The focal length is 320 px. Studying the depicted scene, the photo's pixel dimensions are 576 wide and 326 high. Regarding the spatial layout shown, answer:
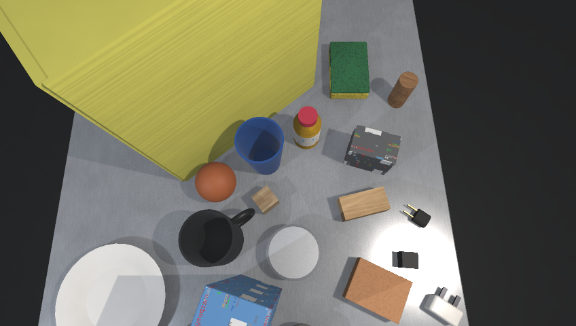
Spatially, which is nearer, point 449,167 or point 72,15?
point 72,15

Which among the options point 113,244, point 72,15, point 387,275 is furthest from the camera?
point 113,244

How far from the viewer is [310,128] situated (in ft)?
1.640

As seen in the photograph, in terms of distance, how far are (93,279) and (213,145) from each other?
0.290 meters

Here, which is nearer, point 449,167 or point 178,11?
point 178,11

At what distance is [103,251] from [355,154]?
432 millimetres

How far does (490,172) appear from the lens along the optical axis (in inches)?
53.31

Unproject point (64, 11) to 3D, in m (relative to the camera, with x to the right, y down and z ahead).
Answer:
(-0.185, -0.126, 0.266)

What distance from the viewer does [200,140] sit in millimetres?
479

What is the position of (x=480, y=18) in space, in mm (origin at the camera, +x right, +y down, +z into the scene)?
(945, -709, 1571)

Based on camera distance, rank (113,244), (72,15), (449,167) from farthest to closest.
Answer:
1. (449,167)
2. (113,244)
3. (72,15)

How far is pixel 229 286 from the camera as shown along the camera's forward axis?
361 millimetres

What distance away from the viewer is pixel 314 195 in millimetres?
549

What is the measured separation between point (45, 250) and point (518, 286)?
1.885m

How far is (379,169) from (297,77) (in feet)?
0.674

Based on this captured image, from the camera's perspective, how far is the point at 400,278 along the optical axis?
0.480 m

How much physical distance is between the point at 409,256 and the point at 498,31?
61.05 inches

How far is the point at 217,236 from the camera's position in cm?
53.1

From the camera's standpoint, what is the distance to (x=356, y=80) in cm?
57.8

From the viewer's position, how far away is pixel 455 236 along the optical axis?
128.5 centimetres

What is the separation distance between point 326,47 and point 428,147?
272 millimetres

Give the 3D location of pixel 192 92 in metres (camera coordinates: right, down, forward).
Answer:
(-0.112, -0.083, 0.376)
